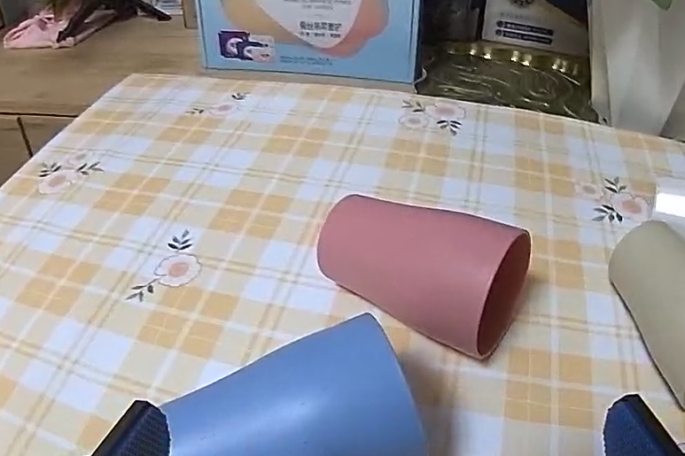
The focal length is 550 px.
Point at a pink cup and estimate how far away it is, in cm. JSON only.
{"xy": [443, 270], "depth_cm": 26.1}
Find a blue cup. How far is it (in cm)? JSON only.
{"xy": [321, 418], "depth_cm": 19.5}
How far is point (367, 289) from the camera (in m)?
0.295
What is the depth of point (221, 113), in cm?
49.6
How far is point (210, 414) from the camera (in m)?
0.198
